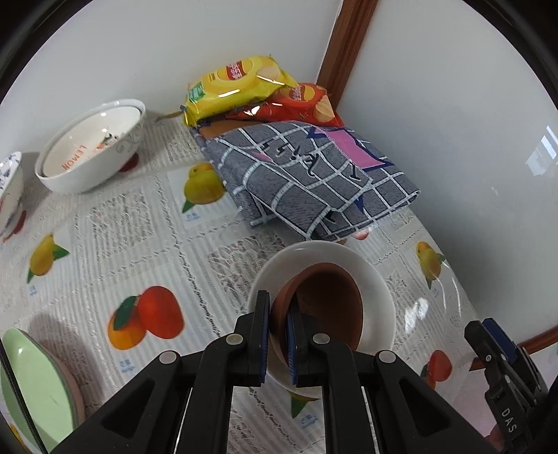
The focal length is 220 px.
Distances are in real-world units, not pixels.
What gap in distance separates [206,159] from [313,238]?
0.603 ft

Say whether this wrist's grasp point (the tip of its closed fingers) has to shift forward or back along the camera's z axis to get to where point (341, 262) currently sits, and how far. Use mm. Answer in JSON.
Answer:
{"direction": "forward", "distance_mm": 49}

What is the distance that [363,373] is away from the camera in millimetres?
63

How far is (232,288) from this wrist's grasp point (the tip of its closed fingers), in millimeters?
80

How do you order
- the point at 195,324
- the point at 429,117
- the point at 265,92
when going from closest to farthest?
the point at 195,324 < the point at 265,92 < the point at 429,117

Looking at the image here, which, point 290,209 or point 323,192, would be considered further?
point 323,192

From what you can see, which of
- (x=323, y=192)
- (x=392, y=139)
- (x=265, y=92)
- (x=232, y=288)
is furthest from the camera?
(x=392, y=139)

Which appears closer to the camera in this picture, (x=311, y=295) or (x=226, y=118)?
(x=311, y=295)

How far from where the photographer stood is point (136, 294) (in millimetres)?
173

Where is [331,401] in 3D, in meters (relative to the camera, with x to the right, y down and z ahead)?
(0.016, 0.045, 0.048)

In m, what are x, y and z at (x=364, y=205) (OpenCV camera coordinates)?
(0.119, -0.051, 0.267)

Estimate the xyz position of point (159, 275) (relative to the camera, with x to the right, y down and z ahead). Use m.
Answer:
(-0.114, 0.031, 0.188)

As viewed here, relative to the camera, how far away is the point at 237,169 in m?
0.213

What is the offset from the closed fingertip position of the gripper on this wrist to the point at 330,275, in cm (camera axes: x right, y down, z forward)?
(3.4, -1.5, -0.2)

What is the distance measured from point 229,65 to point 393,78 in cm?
34.8

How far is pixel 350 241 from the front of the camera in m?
0.254

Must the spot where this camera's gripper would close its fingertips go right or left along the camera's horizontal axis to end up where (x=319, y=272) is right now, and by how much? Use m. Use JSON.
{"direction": "right", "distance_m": 0.026}

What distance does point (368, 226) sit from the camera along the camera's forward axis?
0.266 m

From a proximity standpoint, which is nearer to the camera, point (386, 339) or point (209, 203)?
point (386, 339)

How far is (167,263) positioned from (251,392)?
14.6 centimetres

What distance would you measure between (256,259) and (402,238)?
0.721 feet

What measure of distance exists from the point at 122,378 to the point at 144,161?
280mm

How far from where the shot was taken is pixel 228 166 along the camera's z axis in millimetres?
221

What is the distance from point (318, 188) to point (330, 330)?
0.549ft

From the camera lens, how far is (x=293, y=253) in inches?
6.56

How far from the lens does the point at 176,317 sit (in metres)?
0.173

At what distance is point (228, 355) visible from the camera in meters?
0.068
